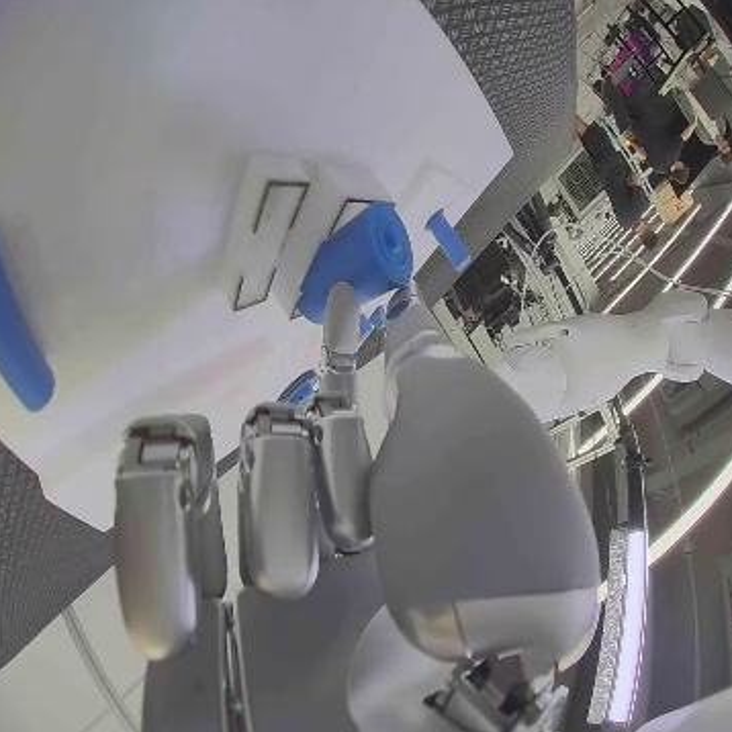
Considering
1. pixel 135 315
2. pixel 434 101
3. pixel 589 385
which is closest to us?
pixel 135 315

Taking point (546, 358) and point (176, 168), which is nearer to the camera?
point (176, 168)

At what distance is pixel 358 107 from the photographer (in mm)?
94

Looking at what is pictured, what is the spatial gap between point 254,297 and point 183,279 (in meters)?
0.035

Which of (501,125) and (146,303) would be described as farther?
(501,125)

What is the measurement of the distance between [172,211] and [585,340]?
448 millimetres

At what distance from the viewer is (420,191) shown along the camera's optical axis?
0.179 m

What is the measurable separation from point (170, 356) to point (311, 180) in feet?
0.324

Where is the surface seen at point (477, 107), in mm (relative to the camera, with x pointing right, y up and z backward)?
(70, 136, -141)

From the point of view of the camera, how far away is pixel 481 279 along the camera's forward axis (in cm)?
179.8

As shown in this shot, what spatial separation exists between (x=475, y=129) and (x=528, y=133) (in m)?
0.132

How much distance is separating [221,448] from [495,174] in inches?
16.18

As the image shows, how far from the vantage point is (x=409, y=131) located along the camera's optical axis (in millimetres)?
125

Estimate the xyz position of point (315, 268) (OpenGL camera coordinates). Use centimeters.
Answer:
(-2.3, 3.6, -12.5)

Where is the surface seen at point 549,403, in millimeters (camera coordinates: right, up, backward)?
(243, -37, -315)

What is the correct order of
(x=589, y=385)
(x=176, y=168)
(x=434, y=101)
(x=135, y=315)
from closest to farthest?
(x=176, y=168) < (x=135, y=315) < (x=434, y=101) < (x=589, y=385)

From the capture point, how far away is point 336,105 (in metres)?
0.087

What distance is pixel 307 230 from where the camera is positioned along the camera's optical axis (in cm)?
11.1

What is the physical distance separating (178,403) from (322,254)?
127 millimetres

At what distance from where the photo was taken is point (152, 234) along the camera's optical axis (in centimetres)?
7.2

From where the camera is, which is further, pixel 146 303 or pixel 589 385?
pixel 589 385

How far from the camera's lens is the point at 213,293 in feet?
0.382

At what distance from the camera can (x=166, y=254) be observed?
82 millimetres
